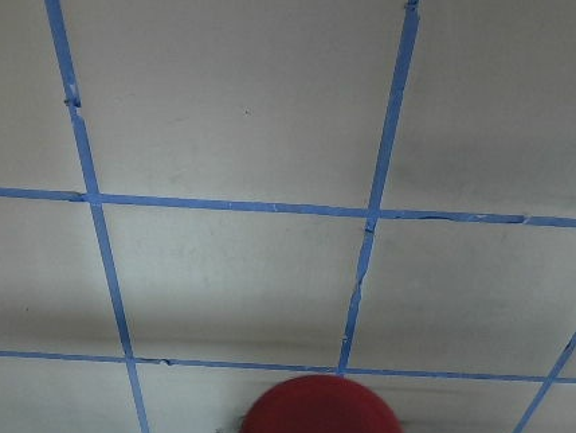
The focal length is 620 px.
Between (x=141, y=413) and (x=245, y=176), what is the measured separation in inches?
16.03

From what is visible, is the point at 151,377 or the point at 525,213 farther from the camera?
the point at 151,377

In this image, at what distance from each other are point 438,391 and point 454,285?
0.19 meters

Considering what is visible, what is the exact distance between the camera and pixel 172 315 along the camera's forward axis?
0.64 meters

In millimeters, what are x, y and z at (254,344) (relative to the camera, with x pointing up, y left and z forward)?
(-139, 37, 669)

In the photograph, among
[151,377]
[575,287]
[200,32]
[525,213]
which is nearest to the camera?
[200,32]

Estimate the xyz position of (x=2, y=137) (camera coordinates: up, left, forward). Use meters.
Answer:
(0.062, 0.225, 0.492)

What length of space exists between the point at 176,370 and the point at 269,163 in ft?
1.04

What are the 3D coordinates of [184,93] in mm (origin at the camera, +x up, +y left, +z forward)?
(90, 76, 465)

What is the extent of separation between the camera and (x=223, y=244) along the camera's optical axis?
56.7 centimetres

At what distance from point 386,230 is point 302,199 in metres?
0.08

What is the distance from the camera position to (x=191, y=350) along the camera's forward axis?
0.68 m

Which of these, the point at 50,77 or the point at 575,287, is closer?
the point at 50,77

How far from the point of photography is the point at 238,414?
2.518 ft

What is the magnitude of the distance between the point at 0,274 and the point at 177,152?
24.1 cm

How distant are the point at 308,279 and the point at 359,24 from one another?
25.4 cm

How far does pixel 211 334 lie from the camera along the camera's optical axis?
0.66 metres

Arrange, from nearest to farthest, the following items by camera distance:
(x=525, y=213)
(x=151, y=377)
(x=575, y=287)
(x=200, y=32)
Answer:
(x=200, y=32)
(x=525, y=213)
(x=575, y=287)
(x=151, y=377)

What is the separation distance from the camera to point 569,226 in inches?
21.47

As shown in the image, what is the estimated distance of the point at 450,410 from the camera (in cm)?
75.1

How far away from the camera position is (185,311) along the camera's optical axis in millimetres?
632

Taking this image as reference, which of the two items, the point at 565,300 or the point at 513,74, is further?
the point at 565,300

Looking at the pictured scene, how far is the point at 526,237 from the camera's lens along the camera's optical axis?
55.5 cm
